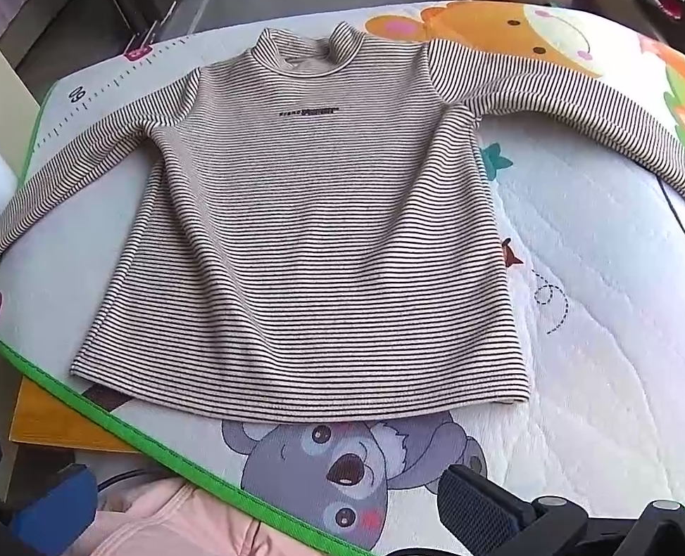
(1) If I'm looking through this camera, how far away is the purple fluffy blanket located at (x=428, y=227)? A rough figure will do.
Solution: The camera can't see the purple fluffy blanket from here.
